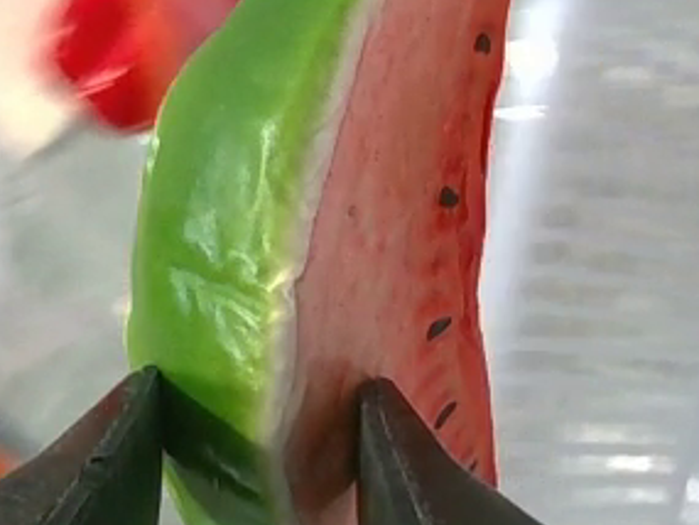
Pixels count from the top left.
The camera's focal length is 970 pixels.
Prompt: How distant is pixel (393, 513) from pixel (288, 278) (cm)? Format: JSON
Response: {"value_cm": 3.6}

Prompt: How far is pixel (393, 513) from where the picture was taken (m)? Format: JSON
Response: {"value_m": 0.095}

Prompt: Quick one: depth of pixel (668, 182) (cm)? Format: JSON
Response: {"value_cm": 34.6}

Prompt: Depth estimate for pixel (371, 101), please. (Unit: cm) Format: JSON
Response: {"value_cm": 13.0}

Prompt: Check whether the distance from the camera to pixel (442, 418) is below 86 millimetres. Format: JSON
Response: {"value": false}

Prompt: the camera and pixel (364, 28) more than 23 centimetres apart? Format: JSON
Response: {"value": false}

